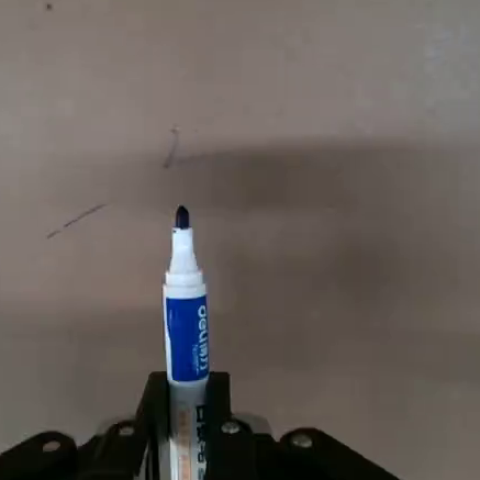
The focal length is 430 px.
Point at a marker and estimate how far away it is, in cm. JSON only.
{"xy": [183, 289], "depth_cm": 13.2}
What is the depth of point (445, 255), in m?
0.181
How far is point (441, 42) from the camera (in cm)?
16.3
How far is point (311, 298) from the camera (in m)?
0.206
